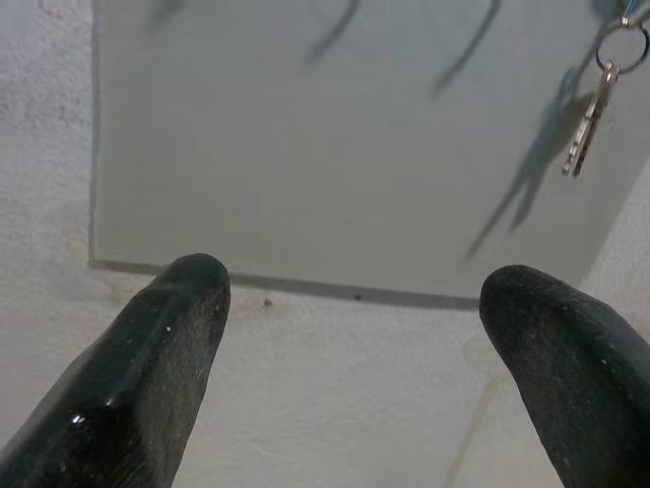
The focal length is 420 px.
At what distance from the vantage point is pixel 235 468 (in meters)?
0.286

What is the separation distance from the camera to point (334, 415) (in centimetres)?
28.1

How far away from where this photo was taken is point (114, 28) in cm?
16.5

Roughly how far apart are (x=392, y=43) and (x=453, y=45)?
3.0 cm

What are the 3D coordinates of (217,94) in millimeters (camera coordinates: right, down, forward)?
(-49, -65, 180)

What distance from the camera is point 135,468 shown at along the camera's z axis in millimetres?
59

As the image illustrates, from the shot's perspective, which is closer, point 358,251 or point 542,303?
point 542,303

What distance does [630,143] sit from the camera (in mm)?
225

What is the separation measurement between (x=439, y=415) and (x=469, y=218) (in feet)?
0.502

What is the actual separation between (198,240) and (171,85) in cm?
7.3

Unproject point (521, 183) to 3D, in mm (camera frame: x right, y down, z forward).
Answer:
(104, -33, 228)

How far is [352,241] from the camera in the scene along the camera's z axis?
0.731 feet

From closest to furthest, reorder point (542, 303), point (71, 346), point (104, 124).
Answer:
point (542, 303), point (104, 124), point (71, 346)

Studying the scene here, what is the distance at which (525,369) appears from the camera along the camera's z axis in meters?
0.084

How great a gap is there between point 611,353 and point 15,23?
0.217 meters

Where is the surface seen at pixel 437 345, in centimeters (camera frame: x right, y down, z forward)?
(6.8, 6.6, 26.8)

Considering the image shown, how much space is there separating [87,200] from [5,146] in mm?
37

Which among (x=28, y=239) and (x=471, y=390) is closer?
(x=28, y=239)

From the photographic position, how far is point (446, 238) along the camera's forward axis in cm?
23.4

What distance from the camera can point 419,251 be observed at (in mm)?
234

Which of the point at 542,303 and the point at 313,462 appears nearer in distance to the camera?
the point at 542,303

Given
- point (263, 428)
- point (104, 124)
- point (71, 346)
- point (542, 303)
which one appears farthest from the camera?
point (263, 428)

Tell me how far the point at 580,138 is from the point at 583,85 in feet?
0.090
